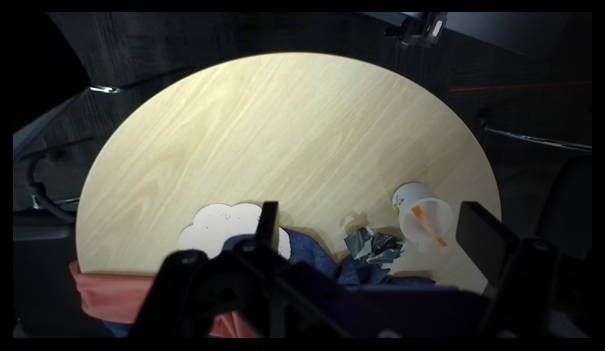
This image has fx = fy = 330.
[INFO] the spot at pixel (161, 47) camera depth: 1214 mm
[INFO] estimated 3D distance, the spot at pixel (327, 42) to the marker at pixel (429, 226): 876 mm
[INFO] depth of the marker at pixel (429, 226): 615 mm
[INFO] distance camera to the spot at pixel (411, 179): 662 mm
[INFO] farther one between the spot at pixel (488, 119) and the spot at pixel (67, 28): the spot at pixel (488, 119)
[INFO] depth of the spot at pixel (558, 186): 1043 mm
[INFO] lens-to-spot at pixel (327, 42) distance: 1244 mm
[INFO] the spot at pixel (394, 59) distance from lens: 1281 mm
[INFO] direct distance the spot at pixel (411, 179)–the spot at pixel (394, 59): 779 mm
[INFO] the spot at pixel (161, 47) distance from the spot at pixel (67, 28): 317 mm
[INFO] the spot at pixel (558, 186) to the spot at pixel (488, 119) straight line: 453 mm
